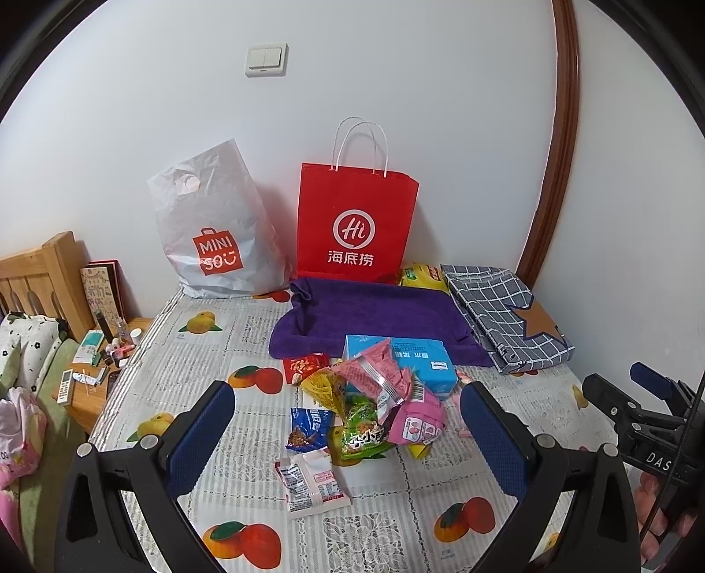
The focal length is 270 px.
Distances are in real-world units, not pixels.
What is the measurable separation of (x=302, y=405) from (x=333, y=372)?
74 millimetres

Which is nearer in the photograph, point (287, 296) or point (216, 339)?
point (216, 339)

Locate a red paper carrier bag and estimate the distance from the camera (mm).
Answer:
(356,225), 526 mm

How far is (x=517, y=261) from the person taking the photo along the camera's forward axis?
74.0 centimetres

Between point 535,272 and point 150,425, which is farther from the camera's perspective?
point 535,272

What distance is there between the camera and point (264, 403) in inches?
13.39

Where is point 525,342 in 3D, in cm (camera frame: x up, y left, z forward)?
(-7.8, -38.6, 49.5)

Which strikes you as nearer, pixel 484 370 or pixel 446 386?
pixel 446 386

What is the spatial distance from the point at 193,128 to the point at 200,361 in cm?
51.3

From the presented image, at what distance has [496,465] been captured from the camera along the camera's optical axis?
6.9 centimetres

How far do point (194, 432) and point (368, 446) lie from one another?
0.258 m

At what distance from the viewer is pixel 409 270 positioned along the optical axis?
64.2 centimetres

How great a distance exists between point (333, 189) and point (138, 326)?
70.7 cm

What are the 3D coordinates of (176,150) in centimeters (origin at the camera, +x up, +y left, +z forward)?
(36.7, 40.4, 46.6)

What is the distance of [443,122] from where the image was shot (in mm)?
502

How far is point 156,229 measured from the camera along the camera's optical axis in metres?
0.566

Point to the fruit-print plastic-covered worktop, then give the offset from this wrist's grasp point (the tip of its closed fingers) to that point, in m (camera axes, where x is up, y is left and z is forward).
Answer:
(211, 352), offset (-0.042, 0.224, 0.273)

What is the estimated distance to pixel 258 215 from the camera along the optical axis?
1.563 feet

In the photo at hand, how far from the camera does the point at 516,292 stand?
615mm
